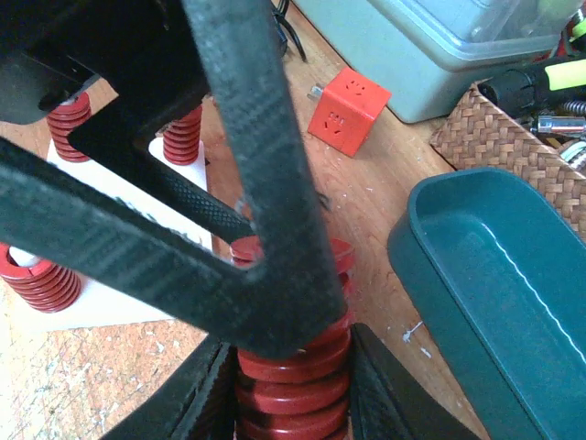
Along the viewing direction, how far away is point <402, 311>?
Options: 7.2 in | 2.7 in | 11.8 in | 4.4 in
11.8 in
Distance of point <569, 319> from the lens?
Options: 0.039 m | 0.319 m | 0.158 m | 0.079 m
0.319 m
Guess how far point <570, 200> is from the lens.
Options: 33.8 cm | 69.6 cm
33.8 cm
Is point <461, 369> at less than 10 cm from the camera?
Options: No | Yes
No
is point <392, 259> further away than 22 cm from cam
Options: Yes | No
Yes
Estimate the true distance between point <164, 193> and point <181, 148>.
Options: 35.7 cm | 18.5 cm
18.5 cm
